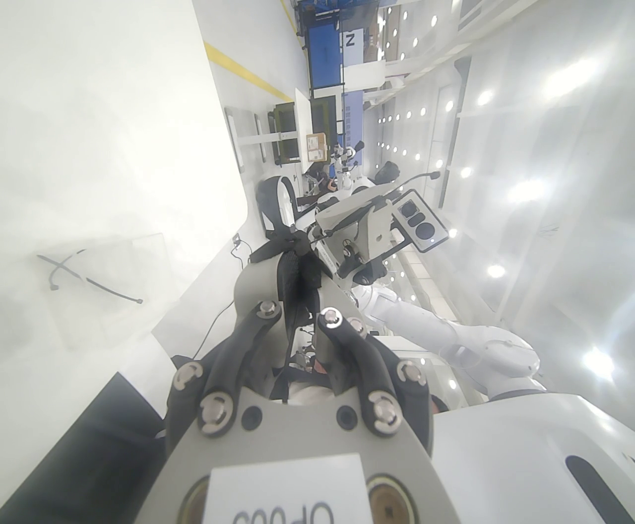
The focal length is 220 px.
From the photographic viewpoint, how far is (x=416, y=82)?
555.9cm

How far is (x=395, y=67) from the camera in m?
5.194

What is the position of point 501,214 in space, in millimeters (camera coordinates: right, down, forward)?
(3344, -777, 3776)

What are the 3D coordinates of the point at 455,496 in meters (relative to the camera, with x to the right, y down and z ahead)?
(0.181, 0.284, 0.266)

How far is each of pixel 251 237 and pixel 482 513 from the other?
82.76 inches

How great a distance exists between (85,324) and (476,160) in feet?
18.362

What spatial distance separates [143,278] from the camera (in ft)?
0.920

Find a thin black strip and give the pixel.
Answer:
(287, 367)

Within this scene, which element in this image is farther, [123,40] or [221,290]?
[221,290]

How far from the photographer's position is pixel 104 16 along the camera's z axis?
0.799ft

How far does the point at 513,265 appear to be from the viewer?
3.652 metres

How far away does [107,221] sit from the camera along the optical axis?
9.48 inches

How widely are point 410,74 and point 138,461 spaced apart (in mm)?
7575

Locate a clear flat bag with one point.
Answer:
[124,297]

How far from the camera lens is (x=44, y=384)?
0.185m

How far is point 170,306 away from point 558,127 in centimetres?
484.0

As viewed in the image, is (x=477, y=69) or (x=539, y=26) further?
(x=477, y=69)

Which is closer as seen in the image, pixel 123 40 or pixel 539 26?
pixel 123 40

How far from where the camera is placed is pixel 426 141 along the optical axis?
218.94 inches
